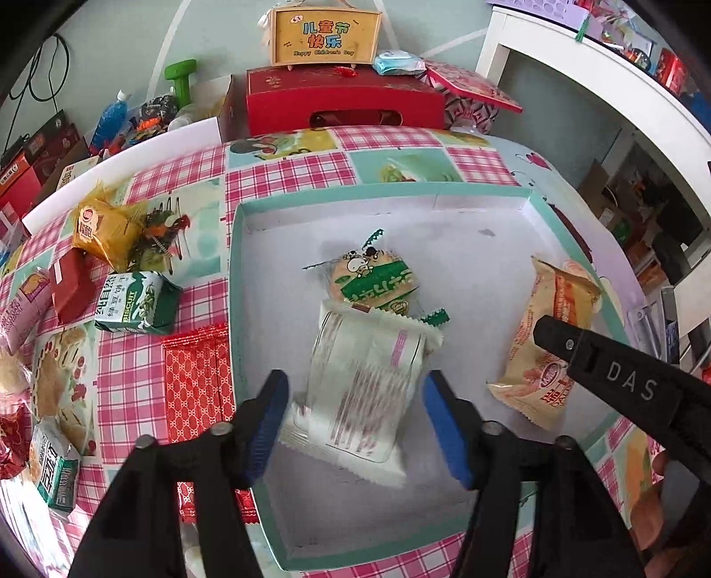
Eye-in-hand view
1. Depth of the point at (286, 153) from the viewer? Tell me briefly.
The point at (286, 153) sits about 0.246 m away.
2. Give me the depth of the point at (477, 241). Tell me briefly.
Somewhere near 0.217 m.
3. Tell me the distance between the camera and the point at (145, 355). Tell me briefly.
The depth is 0.148 m.
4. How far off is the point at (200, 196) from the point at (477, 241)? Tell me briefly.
Close to 0.259 m.
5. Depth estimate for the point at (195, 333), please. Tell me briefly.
The camera is 0.148 m from the point at (195, 333).
